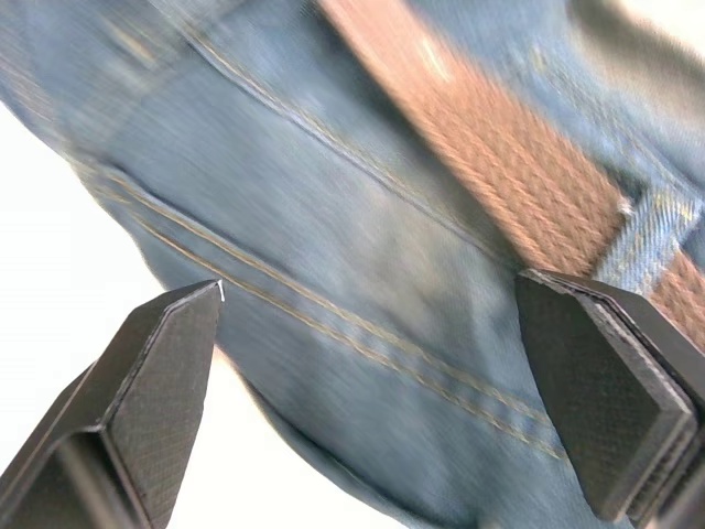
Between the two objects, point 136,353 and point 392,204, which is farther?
point 392,204

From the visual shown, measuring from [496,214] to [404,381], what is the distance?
0.156 feet

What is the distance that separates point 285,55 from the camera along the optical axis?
0.424 feet

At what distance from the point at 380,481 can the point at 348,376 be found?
2.6cm

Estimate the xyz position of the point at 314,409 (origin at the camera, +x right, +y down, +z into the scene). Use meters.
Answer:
(-0.010, 0.038, 0.109)

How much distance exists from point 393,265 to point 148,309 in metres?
0.060

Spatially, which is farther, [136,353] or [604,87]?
[604,87]

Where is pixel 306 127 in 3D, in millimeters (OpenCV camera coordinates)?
(-13, -38, 123)

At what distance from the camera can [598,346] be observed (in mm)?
67

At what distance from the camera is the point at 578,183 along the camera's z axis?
10.9 cm

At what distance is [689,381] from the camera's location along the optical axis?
0.056 metres

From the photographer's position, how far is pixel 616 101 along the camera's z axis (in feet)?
0.420

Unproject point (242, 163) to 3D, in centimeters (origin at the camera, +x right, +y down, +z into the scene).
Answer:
(-3.1, -2.7, 12.0)

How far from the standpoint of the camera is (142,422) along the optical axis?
0.063 meters

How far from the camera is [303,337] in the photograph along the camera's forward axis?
11.1 cm

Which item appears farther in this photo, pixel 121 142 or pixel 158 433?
pixel 121 142

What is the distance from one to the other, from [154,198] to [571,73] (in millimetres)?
132

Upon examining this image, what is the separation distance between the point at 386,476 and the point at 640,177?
10.0 centimetres

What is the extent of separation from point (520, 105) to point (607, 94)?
0.032 metres

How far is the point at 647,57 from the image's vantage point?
5.53 inches

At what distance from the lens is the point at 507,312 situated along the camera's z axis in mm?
103
